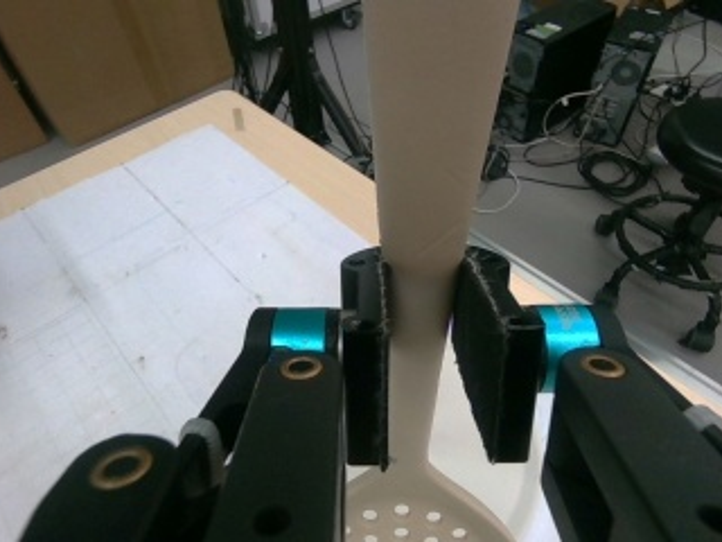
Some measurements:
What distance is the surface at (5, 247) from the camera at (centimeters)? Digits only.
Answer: 55.8
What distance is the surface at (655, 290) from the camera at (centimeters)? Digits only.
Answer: 129.6
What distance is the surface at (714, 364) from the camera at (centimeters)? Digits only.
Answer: 115.0
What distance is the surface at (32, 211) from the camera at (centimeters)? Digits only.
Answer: 59.6
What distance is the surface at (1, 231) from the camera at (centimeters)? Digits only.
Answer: 57.6
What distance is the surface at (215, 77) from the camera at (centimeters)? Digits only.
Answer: 208.0
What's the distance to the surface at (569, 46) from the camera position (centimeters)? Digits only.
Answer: 149.4
